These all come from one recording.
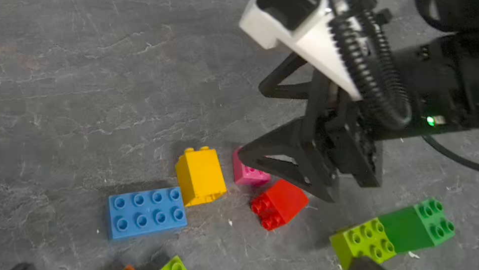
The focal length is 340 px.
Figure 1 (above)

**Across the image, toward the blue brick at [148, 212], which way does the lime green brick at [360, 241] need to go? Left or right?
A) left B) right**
A

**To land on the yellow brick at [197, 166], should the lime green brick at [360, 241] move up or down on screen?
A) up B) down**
A

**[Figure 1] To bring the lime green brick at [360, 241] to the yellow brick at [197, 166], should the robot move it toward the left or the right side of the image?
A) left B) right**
A

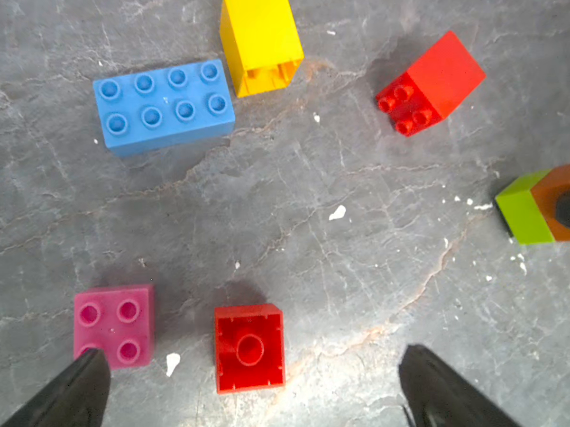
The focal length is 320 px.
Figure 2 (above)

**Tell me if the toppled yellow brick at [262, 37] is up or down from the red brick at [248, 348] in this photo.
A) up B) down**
A

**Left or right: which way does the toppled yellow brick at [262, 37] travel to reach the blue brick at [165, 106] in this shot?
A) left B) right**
A

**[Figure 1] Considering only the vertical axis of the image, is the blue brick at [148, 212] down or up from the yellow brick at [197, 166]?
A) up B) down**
B

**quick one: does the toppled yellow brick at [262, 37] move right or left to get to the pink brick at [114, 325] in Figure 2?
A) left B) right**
A

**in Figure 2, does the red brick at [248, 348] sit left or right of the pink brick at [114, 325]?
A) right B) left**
A

